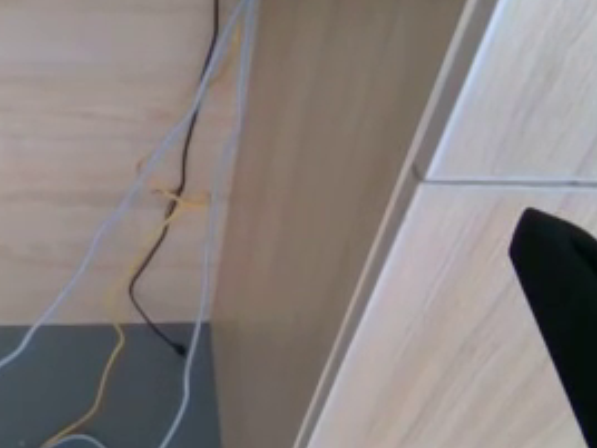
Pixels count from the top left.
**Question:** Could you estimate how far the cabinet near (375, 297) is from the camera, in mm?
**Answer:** 526 mm

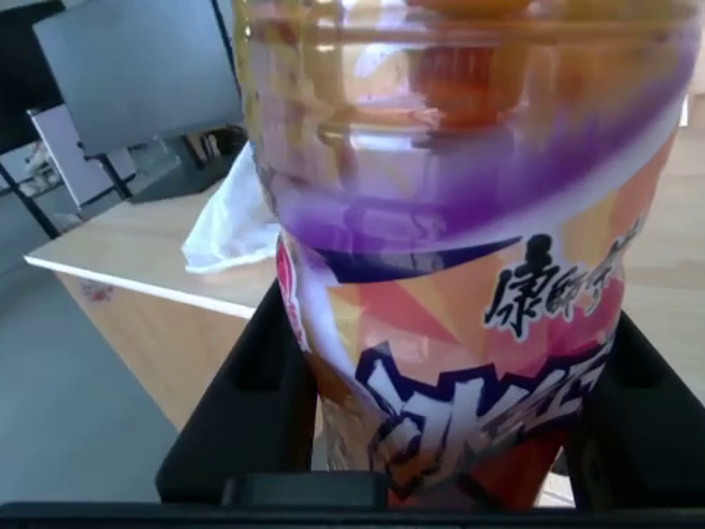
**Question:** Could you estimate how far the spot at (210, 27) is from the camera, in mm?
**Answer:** 888 mm

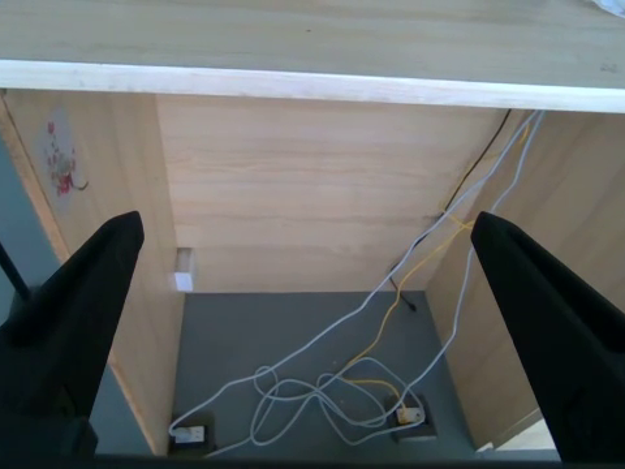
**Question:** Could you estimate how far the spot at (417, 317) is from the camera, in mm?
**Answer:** 1342 mm

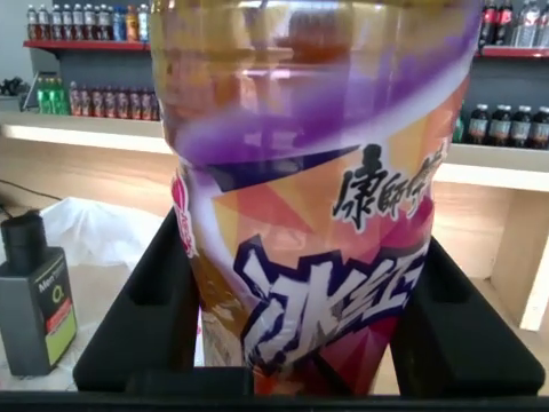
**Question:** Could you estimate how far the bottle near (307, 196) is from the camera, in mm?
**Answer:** 64 mm

